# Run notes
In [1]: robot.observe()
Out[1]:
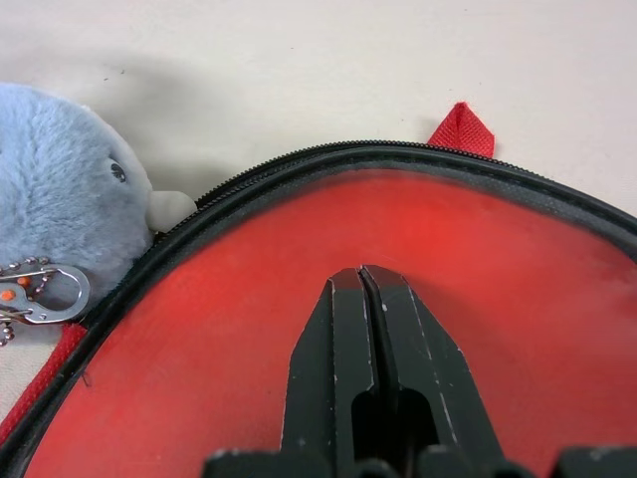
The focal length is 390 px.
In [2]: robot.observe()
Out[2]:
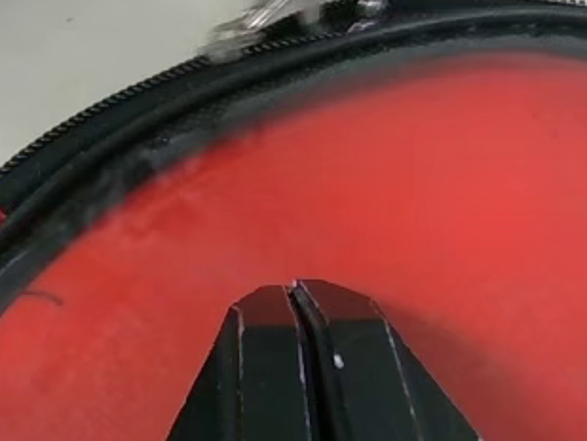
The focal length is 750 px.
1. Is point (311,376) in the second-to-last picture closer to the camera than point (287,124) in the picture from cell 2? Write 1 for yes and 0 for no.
1
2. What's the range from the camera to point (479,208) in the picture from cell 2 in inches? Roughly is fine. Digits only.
4
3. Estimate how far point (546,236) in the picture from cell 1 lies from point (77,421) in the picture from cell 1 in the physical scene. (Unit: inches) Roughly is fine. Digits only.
5
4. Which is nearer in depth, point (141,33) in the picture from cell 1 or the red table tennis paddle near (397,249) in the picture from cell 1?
red table tennis paddle near (397,249) in the picture from cell 1
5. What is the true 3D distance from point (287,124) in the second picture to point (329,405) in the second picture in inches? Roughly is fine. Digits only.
2
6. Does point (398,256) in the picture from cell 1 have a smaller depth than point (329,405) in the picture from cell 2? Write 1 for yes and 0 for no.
0
